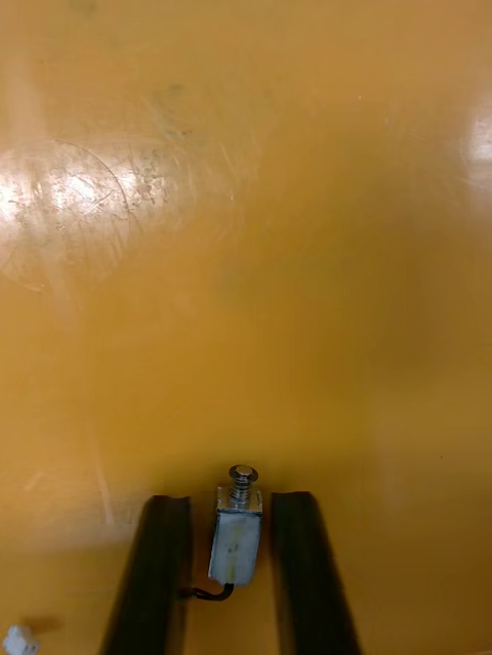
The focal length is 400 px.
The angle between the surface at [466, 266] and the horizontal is 0 degrees.
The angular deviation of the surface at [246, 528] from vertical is 86 degrees.
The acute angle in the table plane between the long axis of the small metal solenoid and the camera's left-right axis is 83 degrees.
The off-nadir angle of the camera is 14 degrees.
